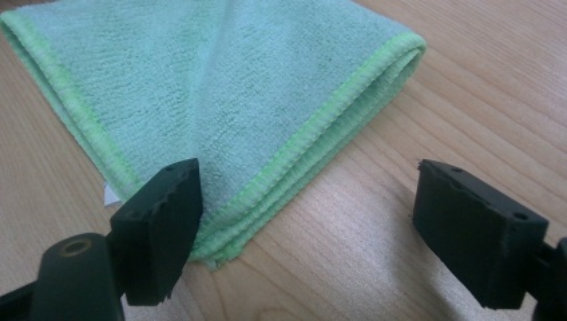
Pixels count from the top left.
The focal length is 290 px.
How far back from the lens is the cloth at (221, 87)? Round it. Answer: About 4 in
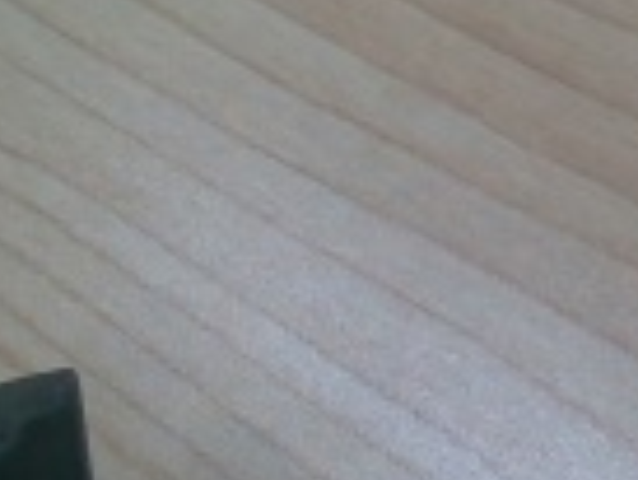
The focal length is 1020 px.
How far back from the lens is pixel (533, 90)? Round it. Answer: About 5 in
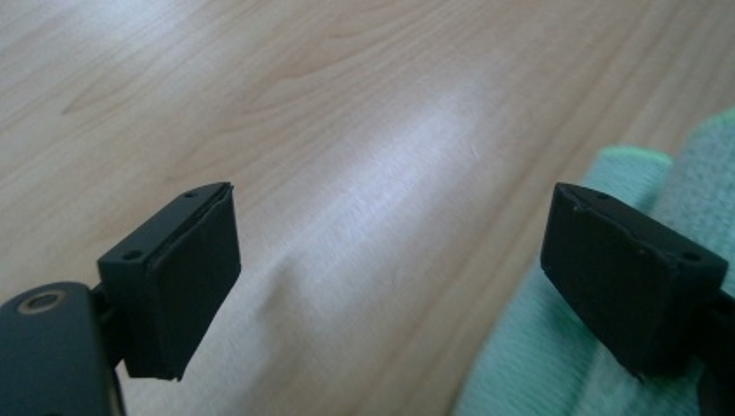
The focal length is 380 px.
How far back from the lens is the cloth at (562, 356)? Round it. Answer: About 4 in
